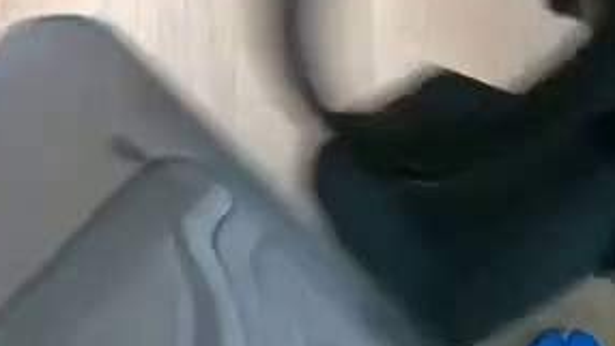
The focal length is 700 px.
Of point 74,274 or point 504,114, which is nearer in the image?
point 504,114

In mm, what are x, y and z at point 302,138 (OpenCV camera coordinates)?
(-2, -11, 233)

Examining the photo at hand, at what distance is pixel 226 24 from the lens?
0.807ft

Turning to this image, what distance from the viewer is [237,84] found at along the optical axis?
0.24 m

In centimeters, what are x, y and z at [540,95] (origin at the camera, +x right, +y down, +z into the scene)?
(3.9, -1.3, 12.1)

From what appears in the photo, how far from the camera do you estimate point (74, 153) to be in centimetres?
24.5

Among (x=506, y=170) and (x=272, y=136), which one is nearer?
(x=506, y=170)

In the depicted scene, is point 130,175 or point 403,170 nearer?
point 403,170

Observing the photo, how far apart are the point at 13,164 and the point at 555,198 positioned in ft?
0.65

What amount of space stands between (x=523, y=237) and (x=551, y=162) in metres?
0.01

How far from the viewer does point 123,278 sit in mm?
233

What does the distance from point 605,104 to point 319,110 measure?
0.13m

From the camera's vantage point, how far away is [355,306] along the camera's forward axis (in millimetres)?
218

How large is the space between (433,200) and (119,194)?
0.15 metres

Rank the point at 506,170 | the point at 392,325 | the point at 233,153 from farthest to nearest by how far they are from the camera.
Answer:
the point at 233,153 → the point at 392,325 → the point at 506,170

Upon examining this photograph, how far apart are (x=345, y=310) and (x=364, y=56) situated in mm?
83

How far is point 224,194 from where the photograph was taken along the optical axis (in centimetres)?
23.3

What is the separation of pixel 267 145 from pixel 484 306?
0.12 m

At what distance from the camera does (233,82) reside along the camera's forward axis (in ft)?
0.79

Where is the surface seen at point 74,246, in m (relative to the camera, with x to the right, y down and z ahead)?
(-0.081, 0.025, 0.238)

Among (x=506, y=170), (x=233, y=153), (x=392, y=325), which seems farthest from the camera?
(x=233, y=153)

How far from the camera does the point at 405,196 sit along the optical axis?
0.12 meters

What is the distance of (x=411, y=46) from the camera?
233 millimetres
